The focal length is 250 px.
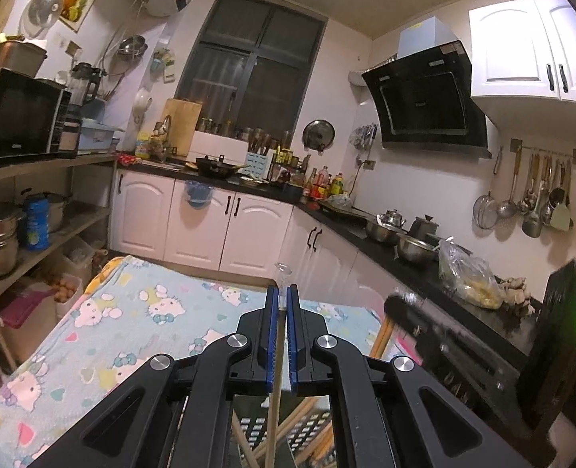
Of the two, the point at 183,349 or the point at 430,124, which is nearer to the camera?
the point at 183,349

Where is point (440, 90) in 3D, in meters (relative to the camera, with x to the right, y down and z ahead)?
(0.800, -0.742, 0.935)

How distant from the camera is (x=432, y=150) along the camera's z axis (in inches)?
48.19

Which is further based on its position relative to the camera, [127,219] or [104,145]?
[127,219]

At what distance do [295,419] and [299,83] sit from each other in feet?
8.054

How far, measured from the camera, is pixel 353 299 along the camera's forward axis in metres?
0.929

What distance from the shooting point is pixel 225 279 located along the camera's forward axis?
5.705 ft

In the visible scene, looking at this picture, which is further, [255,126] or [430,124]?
[255,126]

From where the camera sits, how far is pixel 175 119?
1.721 metres

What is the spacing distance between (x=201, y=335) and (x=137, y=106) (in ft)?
5.952

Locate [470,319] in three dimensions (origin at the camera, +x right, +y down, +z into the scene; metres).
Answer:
(0.427, 0.198, 0.434)

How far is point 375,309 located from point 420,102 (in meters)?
1.165

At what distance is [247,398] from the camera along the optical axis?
176 mm

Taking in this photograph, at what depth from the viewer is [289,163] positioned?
6.847ft

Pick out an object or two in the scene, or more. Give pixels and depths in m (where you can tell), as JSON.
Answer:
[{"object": "black counter", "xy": [410, 270], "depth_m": 0.674}, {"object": "thin pale stick", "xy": [275, 387]}, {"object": "cartoon-cat cloth", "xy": [129, 323], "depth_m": 0.375}, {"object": "plastic bag", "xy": [468, 275], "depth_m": 0.524}, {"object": "slotted dark basket", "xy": [305, 431], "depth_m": 0.209}]

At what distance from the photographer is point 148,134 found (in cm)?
166.1

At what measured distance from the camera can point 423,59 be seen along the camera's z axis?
892 mm

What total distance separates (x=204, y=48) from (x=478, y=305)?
265.4 centimetres
